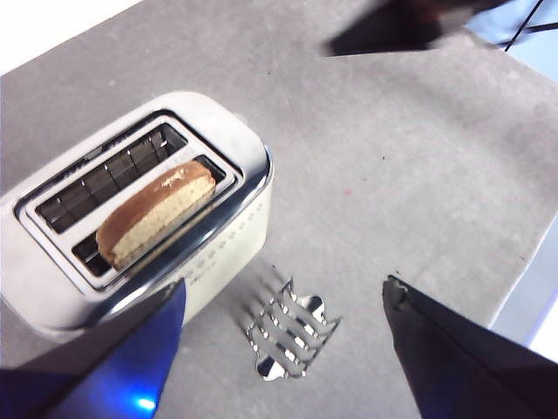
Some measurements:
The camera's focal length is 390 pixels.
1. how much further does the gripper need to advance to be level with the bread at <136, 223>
15.1 centimetres
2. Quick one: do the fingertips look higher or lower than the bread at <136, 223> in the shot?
lower
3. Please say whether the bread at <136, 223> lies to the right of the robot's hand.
nope
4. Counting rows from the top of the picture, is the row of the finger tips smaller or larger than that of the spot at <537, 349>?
smaller
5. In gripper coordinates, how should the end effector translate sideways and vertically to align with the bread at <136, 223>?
10.8 centimetres to the left / 3.8 centimetres down
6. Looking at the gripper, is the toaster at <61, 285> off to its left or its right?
left
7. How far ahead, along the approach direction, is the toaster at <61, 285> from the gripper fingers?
15.5 centimetres
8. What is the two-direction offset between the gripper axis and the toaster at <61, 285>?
17.5 centimetres to the left / 9.2 centimetres down
